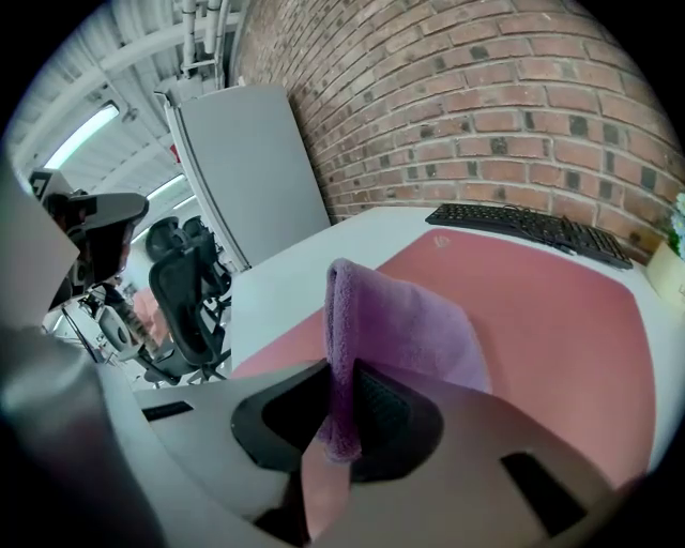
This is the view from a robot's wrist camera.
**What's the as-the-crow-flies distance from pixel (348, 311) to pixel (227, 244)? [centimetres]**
Roughly 72.4 cm.

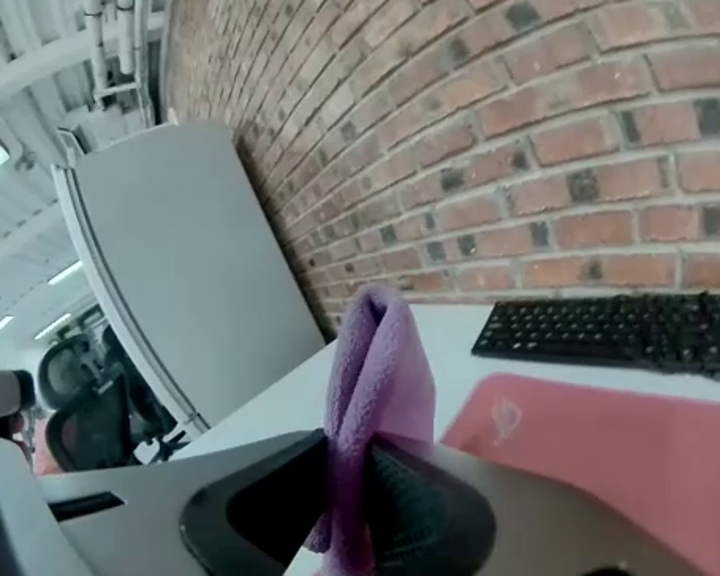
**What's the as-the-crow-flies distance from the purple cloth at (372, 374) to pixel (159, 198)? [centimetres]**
Roughly 77.0 cm.

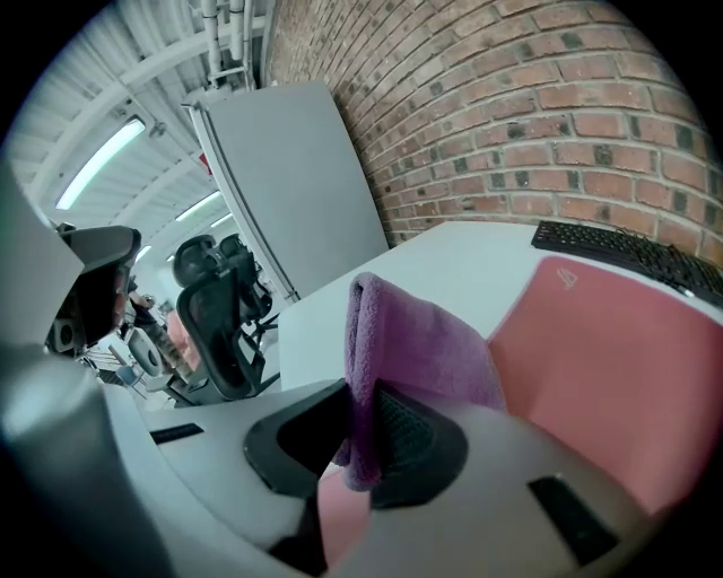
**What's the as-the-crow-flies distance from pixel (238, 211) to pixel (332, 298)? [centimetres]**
Roughly 47.2 cm.

